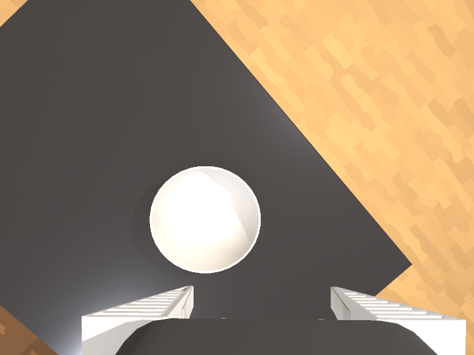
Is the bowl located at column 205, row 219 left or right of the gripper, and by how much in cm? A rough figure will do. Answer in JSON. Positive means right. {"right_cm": -7}
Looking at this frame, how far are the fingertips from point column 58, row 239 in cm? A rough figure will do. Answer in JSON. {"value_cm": 44}
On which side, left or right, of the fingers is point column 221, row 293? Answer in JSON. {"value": "left"}
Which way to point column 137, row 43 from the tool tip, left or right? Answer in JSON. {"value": "left"}
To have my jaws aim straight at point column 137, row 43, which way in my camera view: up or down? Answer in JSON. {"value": "up"}
